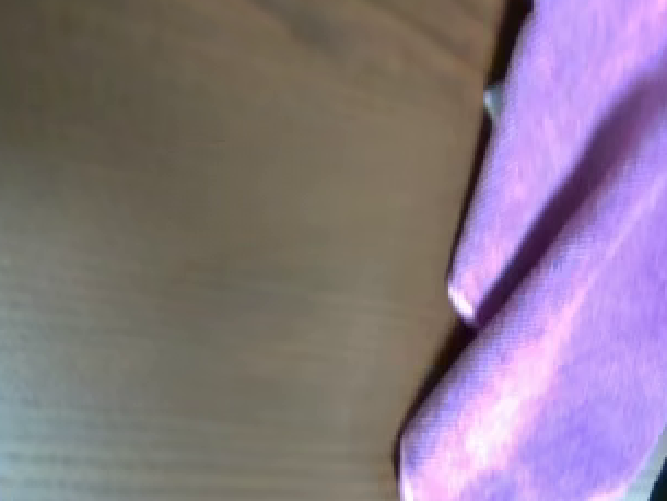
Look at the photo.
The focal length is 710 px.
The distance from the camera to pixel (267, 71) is 21.4 centimeters.
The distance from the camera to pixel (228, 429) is 24.0 centimeters.
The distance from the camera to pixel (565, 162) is 26.4 centimeters.
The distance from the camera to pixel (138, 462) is 22.6 centimeters.
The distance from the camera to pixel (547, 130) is 25.8 centimeters.
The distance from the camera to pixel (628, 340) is 30.4 centimeters.
